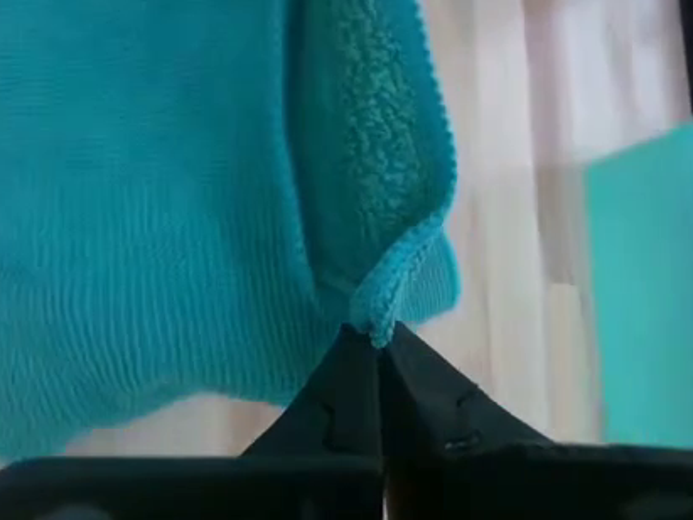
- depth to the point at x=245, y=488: 3.5 cm
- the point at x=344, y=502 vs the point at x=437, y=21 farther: the point at x=437, y=21
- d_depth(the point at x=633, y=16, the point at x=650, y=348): 11.2 cm
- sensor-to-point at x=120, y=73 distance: 12.5 cm
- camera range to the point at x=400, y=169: 10.1 cm
